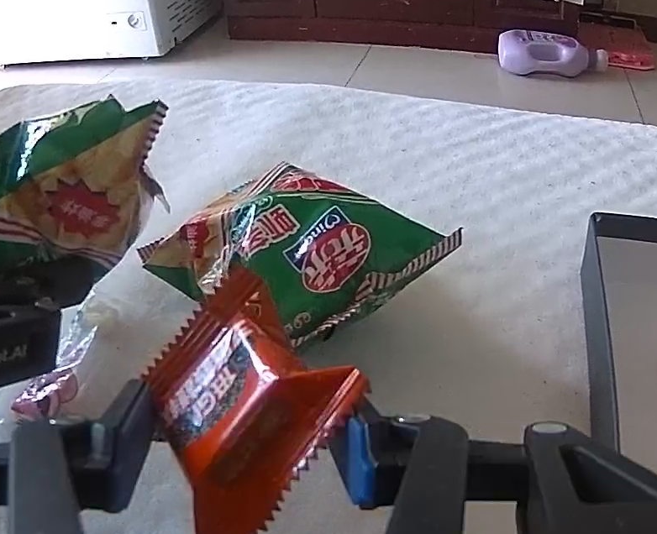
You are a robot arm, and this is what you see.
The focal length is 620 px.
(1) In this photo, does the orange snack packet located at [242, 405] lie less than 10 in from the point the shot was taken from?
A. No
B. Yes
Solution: B. Yes
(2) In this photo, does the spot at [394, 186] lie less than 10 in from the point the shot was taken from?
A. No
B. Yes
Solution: A. No
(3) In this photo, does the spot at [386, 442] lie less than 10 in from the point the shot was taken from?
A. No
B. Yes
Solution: B. Yes
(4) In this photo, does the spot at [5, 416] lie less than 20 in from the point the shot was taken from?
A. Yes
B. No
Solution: A. Yes
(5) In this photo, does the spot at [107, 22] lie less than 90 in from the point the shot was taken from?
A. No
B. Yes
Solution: B. Yes
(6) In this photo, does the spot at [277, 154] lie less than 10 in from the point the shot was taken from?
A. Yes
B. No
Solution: B. No
